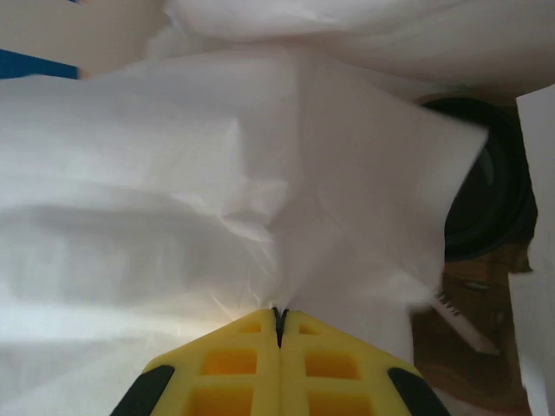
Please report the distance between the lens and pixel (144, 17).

roughly 26.4 in

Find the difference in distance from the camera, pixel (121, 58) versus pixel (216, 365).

roughly 22.4 in

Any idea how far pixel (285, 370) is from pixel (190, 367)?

roughly 0.7 in

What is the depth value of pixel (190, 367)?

roughly 2.5 in

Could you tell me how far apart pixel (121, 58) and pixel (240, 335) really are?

roughly 27.8 in

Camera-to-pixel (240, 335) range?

roughly 3.0 in

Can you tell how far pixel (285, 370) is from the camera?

roughly 2.5 in

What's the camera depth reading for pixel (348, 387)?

roughly 2.3 in

